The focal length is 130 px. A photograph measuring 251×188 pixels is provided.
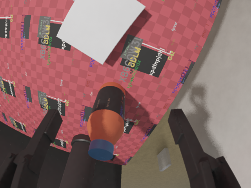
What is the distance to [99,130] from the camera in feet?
0.474

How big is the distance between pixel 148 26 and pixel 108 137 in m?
0.170

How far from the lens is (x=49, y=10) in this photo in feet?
0.512

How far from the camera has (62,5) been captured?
0.507ft

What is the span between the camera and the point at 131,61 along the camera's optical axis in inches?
8.26

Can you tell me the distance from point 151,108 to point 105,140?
15.0 cm

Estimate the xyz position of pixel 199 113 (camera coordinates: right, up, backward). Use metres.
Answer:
(0.373, -0.098, -0.556)

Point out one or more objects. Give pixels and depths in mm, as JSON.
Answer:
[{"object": "box", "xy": [98, 25], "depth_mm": 156}, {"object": "bottle", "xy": [106, 121], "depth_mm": 151}]

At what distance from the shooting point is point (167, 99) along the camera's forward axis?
251mm

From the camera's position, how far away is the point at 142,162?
1.723 m

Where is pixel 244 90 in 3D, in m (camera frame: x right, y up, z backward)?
(0.443, 0.012, -0.320)

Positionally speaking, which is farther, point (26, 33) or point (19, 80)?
point (19, 80)

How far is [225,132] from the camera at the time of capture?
366mm

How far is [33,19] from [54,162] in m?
0.494

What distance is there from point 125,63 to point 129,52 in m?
0.021

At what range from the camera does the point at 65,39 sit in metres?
0.165

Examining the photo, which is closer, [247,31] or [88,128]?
[88,128]

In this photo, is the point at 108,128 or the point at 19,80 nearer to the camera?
the point at 108,128
